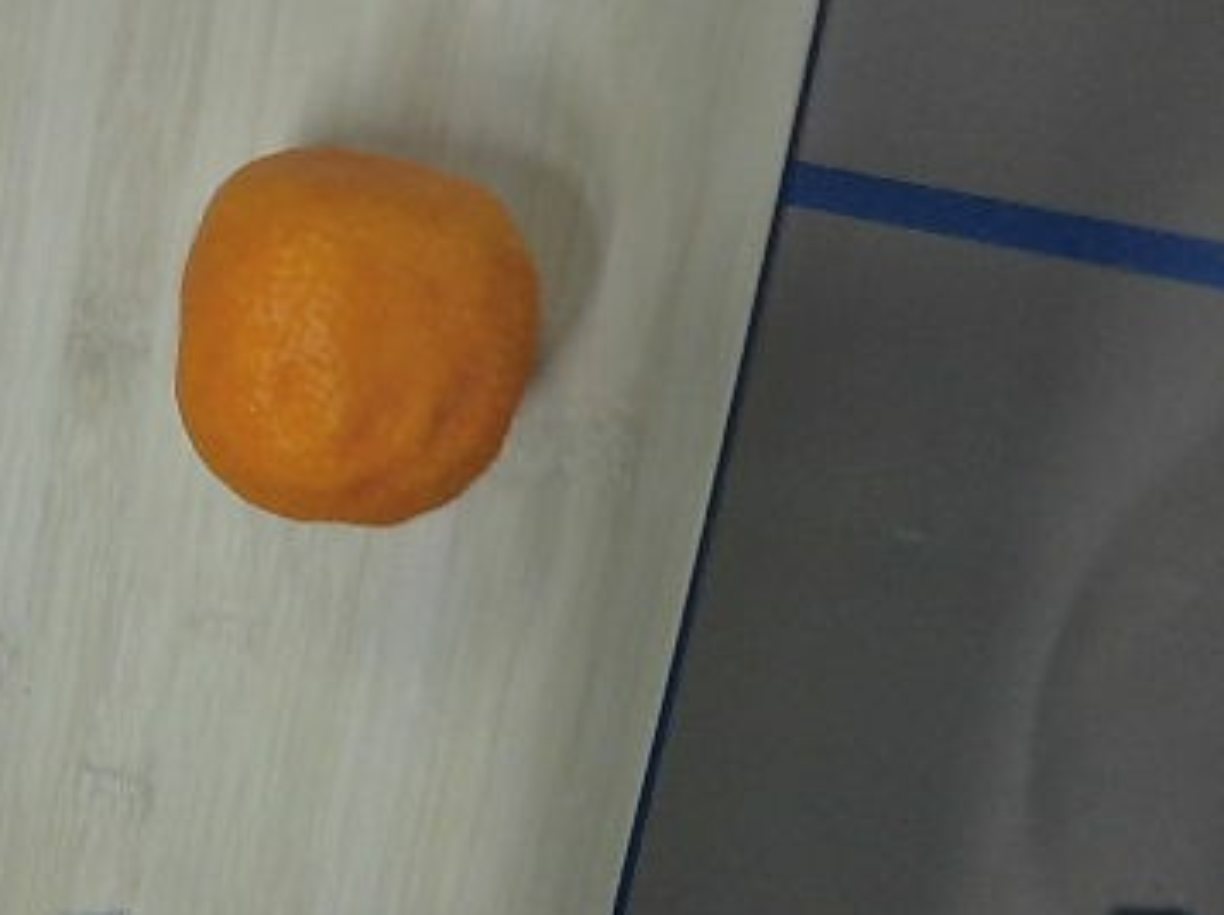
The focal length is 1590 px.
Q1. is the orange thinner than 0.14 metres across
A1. Yes

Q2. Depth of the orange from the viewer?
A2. About 0.277 metres

